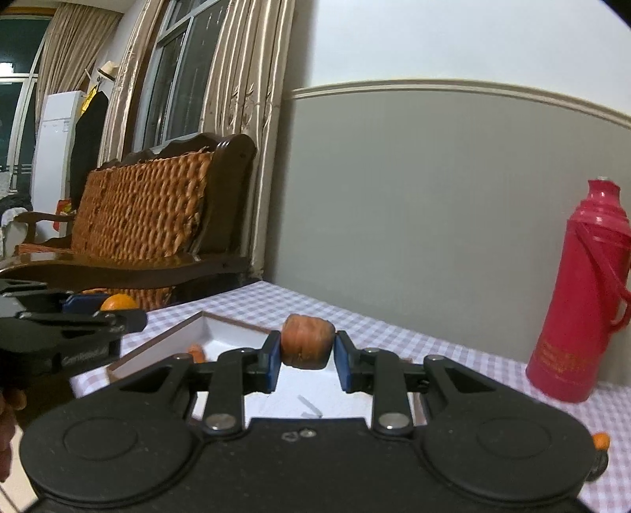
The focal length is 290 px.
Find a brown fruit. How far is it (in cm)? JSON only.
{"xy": [307, 337], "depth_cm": 13.1}
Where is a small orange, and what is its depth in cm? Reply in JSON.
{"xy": [119, 302], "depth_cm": 19.8}
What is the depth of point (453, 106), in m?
0.51
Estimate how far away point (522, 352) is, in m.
0.48
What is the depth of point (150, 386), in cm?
7.4
